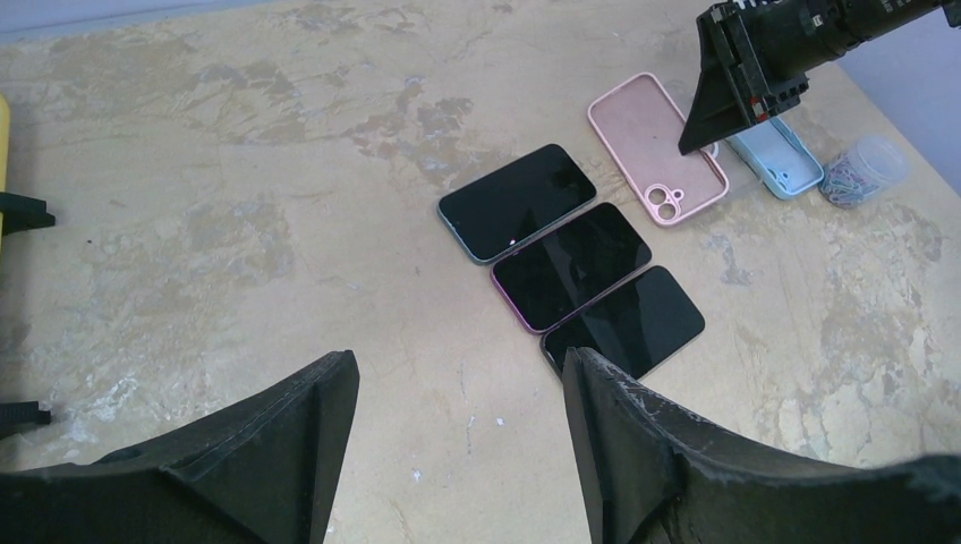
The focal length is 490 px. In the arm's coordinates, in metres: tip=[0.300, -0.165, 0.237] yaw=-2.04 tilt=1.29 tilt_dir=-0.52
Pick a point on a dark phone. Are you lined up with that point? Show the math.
Dark phone: pixel (502, 209)
Spot straight below the gripper: (422, 447)
Error right in the image ~ 0.058 m
Error up in the image ~ 0.199 m
Image right, in the arm's axes = (cos(yaw), sin(yaw)) = (cos(-2.04), sin(-2.04)) = (-0.452, -0.892)
Image up, in the arm's axes = (-sin(yaw), cos(yaw)) = (0.892, -0.452)
Move = error right * image right + error up * image up = 0.058 * (-0.452, -0.892) + 0.199 * (0.892, -0.452) = (0.151, -0.142) m
New position = tip + move = (0.300, -0.165) + (0.151, -0.142) = (0.451, -0.307) m
Length of the move = sqrt(0.151**2 + (-0.142)**2) = 0.207 m
Lined up (within 0.02 m)? 0.207 >= 0.02, so no
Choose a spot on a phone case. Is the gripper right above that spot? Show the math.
Phone case: pixel (679, 184)
Spot straight below the gripper: (422, 447)
Error right in the image ~ 0.243 m
Error up in the image ~ 0.255 m
Image right, in the arm's axes = (cos(yaw), sin(yaw)) = (cos(-2.04), sin(-2.04)) = (-0.452, -0.892)
Image up, in the arm's axes = (-sin(yaw), cos(yaw)) = (0.892, -0.452)
Move = error right * image right + error up * image up = 0.243 * (-0.452, -0.892) + 0.255 * (0.892, -0.452) = (0.118, -0.332) m
New position = tip + move = (0.300, -0.165) + (0.118, -0.332) = (0.418, -0.497) m
Length of the move = sqrt(0.118**2 + (-0.332)**2) = 0.352 m
Lined up (within 0.02 m)? 0.352 >= 0.02, so no
